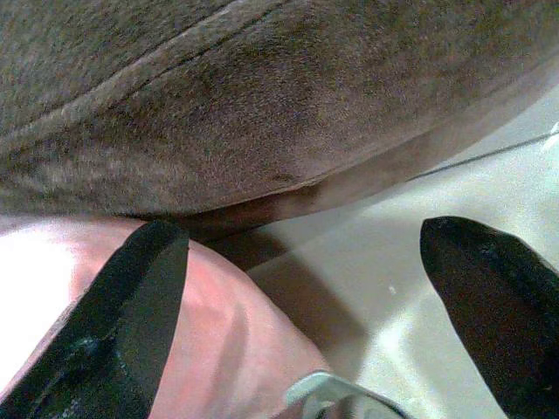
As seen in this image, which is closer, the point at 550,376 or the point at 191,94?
the point at 550,376

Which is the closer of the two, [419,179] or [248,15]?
[248,15]

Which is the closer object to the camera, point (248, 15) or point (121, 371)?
point (121, 371)

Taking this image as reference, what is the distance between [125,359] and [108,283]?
0.015m

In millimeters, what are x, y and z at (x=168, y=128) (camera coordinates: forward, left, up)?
(119, 38, 27)

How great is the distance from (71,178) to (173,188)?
1.56 inches

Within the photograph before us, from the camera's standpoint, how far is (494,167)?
371 mm

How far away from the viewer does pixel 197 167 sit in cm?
14.4

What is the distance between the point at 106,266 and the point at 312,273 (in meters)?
0.347

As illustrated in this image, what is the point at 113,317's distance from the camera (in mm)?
61

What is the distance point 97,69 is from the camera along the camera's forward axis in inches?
3.78

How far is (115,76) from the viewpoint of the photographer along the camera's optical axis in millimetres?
97

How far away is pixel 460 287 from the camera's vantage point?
0.085 meters

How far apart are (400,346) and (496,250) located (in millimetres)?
320

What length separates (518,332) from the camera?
2.62 inches

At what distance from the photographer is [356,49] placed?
0.367 ft

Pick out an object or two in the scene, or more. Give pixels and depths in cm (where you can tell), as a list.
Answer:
- sofa [261,106]: 11.9 cm
- pink pillow [218,348]

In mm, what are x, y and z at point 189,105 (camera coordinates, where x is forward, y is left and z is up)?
(112, 29, 33)
